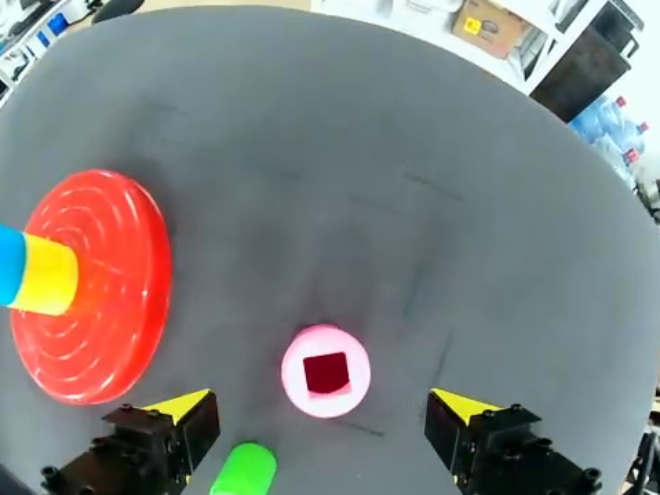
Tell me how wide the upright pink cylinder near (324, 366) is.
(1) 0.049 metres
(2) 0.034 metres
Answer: (2) 0.034 metres
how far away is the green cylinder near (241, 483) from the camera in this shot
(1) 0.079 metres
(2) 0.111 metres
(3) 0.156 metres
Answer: (2) 0.111 metres
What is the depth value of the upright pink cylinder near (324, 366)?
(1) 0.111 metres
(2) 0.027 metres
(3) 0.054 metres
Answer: (1) 0.111 metres
